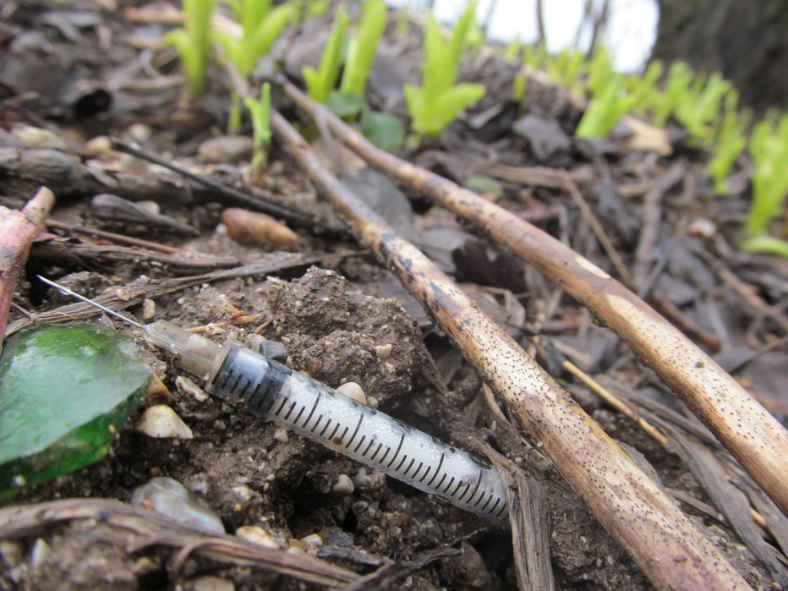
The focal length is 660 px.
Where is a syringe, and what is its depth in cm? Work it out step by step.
Location: (329, 418)
Opposite edges: (38, 276), (505, 502)
Span in the image = sqrt((505 - 38)^2 + (502 - 276)^2) = 519 px
Actual span ≈ 5.9 cm
Distance from the camera = focal length * actual span / span in the image = 660 * 5.9 / 519 = 7.5 cm
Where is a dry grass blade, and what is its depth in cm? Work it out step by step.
Location: (167, 287)
Opposite edges: (8, 328), (345, 254)
Span in the image = sqrt((345 - 8)^2 + (328 - 254)^2) = 345 px
Actual span ≈ 4.6 cm
Distance from the camera = focal length * actual span / span in the image = 660 * 4.6 / 345 = 8.8 cm
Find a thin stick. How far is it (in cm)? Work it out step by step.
Location: (218, 187)
Opposite edges: (112, 143), (314, 224)
Span in the image = sqrt((314 - 112)^2 + (224 - 143)^2) = 218 px
Actual span ≈ 3.7 cm
Distance from the camera = focal length * actual span / span in the image = 660 * 3.7 / 218 = 11.2 cm
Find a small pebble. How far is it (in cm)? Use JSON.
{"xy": [177, 505], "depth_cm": 6.5}
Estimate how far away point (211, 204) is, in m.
0.11
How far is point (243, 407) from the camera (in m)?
0.08
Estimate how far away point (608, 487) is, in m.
0.07
